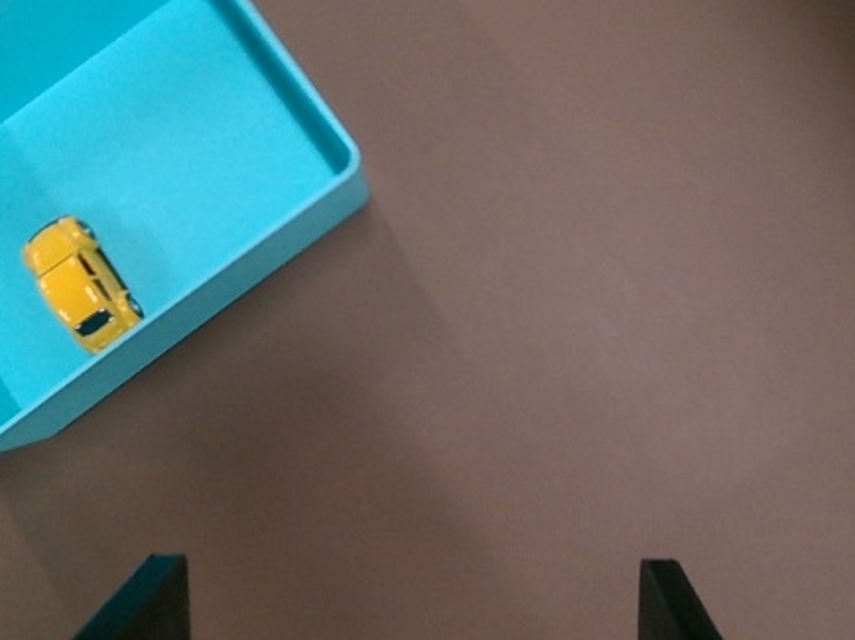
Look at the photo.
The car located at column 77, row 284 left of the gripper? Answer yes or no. Yes.
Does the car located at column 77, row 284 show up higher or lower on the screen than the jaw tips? Higher.
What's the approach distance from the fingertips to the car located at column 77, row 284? Approximately 36.5 centimetres.
